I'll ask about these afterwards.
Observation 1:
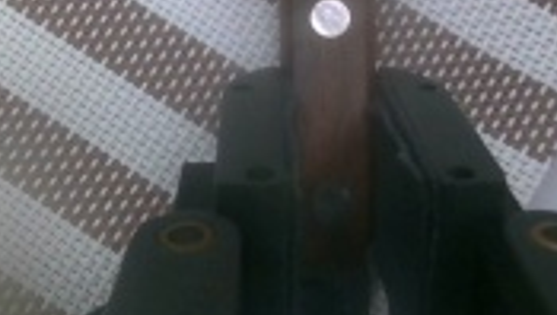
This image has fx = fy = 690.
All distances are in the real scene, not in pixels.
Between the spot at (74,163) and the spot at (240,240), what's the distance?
43 mm.
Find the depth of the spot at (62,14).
106 mm.
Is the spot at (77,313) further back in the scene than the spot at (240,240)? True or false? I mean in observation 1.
True.
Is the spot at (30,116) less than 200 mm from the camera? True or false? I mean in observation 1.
True.
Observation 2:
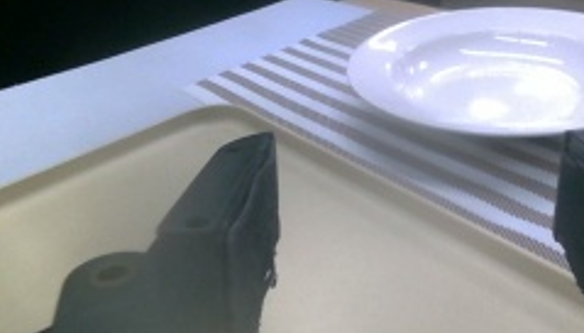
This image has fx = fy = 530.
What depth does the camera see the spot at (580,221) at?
85 mm.
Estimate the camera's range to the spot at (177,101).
437 mm.
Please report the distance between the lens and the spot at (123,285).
65 mm.
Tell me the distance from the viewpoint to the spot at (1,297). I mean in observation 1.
105 mm.
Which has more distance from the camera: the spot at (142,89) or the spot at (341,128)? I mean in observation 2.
The spot at (142,89).
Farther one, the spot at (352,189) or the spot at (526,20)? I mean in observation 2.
The spot at (526,20).
